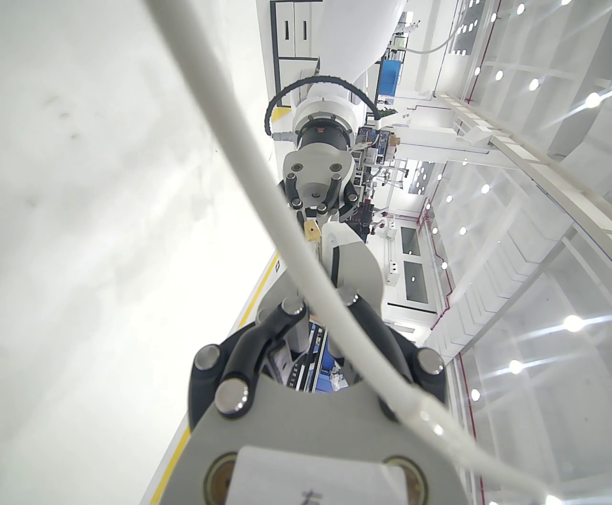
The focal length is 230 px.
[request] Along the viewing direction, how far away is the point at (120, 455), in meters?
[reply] 0.256 meters.
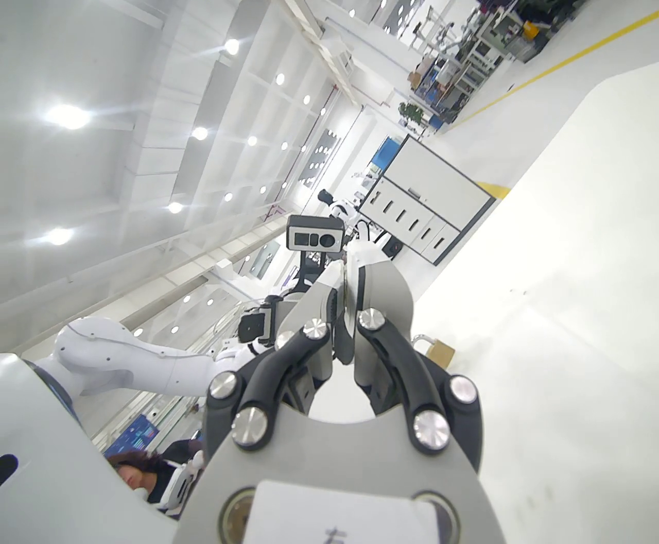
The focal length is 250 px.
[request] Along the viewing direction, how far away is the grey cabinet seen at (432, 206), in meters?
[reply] 2.328 meters.
